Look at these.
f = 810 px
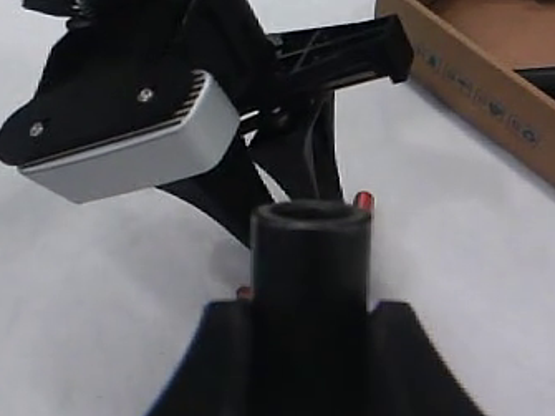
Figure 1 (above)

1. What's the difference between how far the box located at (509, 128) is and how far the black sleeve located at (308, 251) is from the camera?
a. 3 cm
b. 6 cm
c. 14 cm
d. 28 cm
d.
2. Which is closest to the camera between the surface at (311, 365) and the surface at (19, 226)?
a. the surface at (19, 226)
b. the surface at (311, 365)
b.
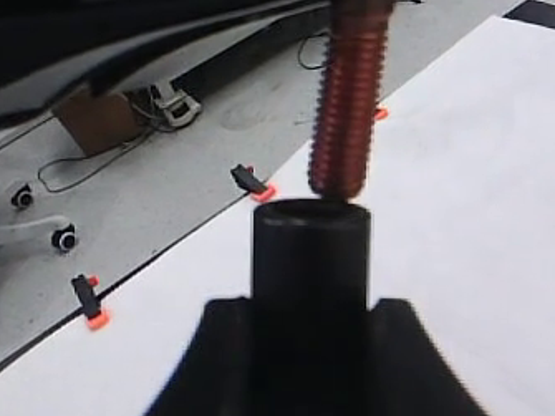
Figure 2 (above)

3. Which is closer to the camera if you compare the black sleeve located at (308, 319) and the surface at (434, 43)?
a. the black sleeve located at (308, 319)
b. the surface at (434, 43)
a.
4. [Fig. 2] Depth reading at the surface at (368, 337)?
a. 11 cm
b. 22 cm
a.
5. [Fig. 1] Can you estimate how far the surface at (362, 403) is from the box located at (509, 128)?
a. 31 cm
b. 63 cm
a.
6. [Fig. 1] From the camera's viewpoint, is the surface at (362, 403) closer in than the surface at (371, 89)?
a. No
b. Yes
b.
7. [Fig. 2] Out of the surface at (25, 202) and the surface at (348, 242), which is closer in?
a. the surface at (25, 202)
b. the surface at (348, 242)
b.
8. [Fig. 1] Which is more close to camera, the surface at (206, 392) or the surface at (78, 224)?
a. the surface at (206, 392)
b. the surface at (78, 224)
a.
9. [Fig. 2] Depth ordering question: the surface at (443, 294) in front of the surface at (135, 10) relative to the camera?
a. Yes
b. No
b.
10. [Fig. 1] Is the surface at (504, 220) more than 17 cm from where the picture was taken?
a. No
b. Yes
b.
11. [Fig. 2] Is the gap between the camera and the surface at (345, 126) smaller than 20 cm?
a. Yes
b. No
a.
